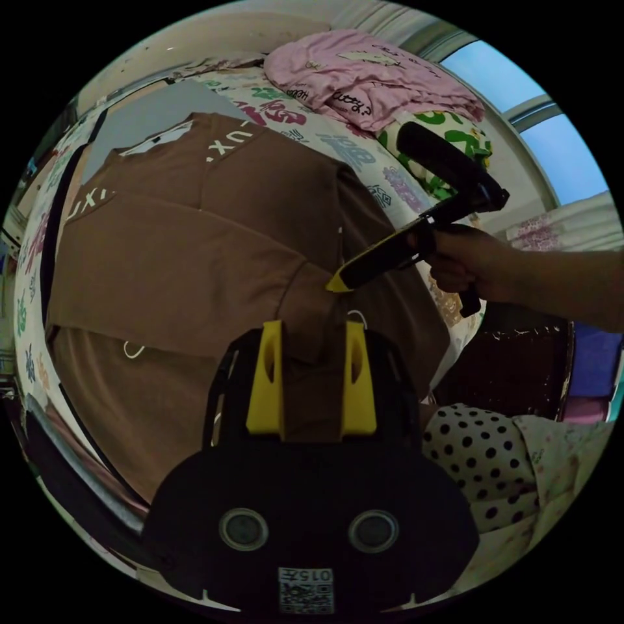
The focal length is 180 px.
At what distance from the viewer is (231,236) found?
230mm

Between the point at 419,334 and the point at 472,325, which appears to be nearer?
the point at 419,334

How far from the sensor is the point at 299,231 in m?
0.273

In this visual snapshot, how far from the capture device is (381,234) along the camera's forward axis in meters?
0.351

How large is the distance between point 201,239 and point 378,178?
1.622 ft

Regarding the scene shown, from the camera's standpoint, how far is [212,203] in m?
0.227

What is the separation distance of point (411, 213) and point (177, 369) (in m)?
0.632

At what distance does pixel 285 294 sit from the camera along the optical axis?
245mm

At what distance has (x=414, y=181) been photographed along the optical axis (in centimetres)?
51.1

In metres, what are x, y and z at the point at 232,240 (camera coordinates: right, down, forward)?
(-0.116, -0.109, 0.230)

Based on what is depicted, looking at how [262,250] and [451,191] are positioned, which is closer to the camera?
[262,250]

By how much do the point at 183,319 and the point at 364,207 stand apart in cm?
39.9

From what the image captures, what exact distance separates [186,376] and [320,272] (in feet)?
0.782

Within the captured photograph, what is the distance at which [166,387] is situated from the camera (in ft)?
0.597

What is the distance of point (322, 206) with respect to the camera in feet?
0.975

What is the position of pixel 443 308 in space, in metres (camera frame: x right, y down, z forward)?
(0.358, -0.026, 0.433)

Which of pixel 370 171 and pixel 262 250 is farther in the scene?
pixel 370 171

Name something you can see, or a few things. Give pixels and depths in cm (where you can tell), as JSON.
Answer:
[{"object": "grey board", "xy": [143, 110]}, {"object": "pink blanket", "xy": [364, 71]}, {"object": "window", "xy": [552, 136]}, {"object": "brown hoodie", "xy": [195, 247], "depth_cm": 21.1}, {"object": "sleeve cuff", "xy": [305, 305], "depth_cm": 25.3}]
